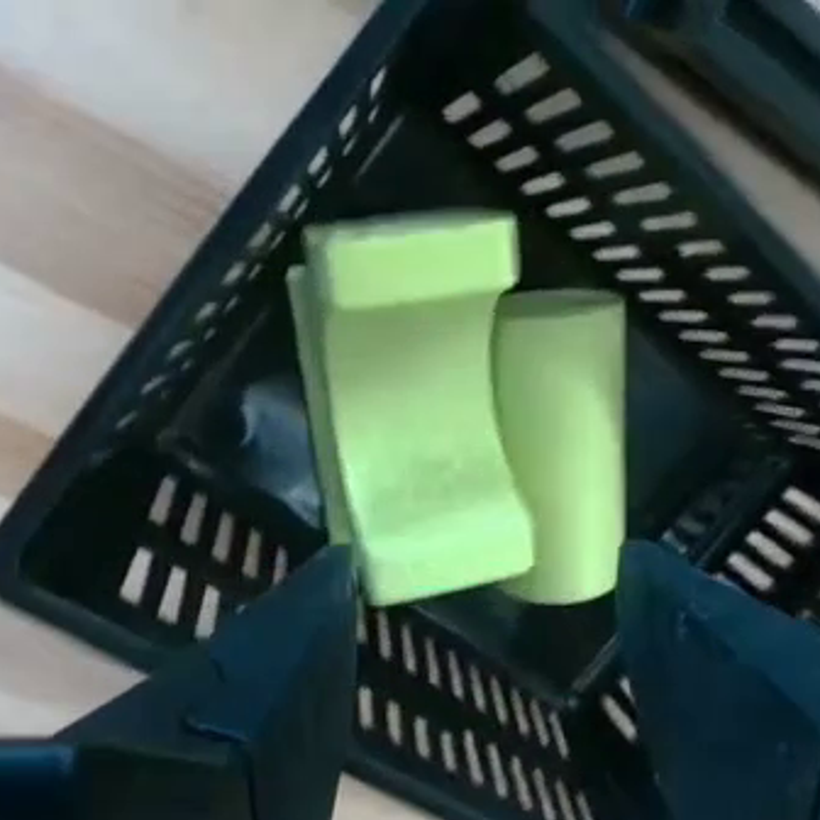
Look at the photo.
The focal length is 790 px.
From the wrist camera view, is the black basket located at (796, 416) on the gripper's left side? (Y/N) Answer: N.
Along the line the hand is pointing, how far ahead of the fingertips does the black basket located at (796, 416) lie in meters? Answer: 0.07 m or so.
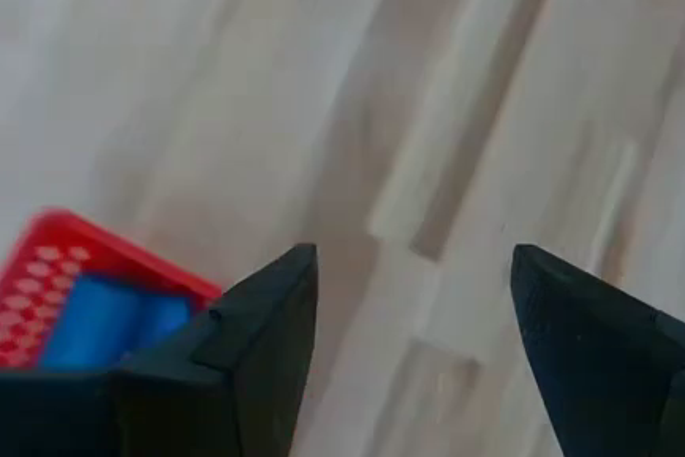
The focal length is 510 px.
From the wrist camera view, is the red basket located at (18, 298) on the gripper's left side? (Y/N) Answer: Y.
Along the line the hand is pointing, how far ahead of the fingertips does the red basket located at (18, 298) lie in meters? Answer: 0.07 m or so.
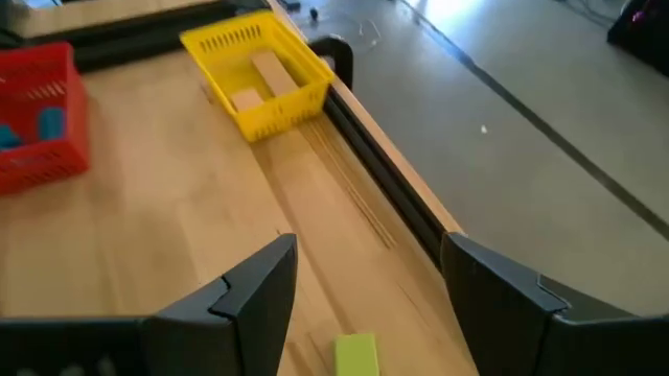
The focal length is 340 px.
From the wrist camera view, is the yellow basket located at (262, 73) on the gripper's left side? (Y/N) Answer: Y.
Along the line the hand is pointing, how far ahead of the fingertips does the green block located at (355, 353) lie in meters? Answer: 0.09 m or so.
